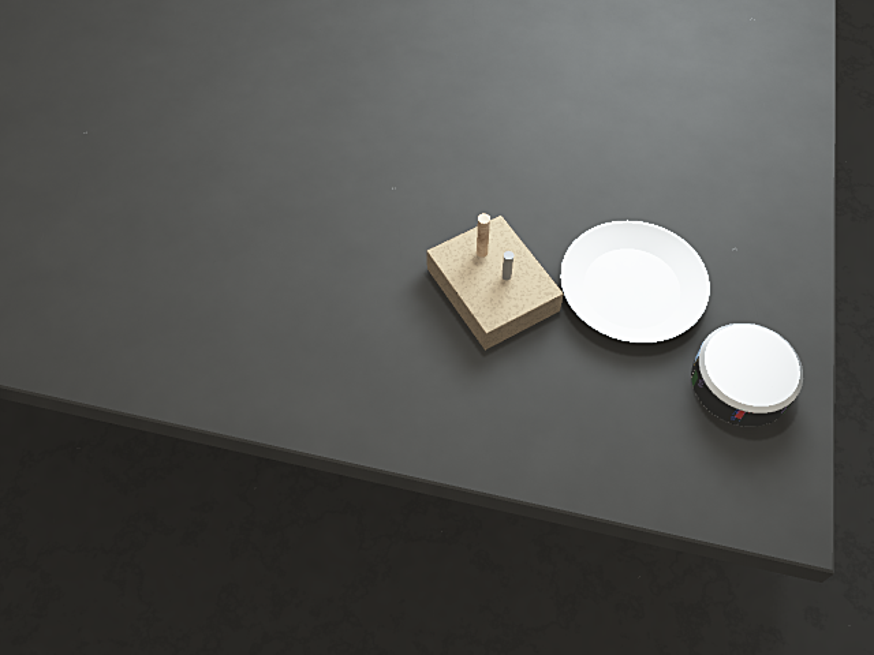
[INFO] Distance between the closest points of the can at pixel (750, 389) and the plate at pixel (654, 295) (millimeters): 19
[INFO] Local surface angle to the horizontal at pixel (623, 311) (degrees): 0
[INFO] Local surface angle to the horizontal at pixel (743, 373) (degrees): 0
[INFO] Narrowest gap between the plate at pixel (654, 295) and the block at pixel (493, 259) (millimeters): 5
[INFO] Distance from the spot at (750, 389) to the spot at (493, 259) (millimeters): 244
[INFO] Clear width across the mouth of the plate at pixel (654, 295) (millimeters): 129
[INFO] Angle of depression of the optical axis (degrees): 59
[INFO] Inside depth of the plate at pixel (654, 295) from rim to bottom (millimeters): 14
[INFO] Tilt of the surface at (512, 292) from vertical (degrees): 90
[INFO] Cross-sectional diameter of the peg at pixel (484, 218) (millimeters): 11
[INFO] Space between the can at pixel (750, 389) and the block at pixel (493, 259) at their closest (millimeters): 124
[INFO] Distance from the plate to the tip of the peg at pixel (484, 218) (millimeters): 49
